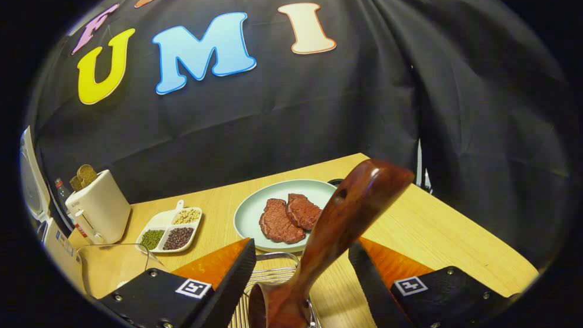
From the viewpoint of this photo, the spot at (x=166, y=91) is 47 centimeters away.
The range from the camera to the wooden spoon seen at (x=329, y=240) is 8 centimeters.
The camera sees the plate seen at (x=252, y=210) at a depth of 34 centimeters.
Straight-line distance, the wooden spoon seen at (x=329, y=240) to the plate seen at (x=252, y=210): 28 centimeters.
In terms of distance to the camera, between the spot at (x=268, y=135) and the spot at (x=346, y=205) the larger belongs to the spot at (x=268, y=135).
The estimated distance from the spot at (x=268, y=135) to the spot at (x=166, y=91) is 38 centimeters.
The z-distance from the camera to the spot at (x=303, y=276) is 9 centimeters.
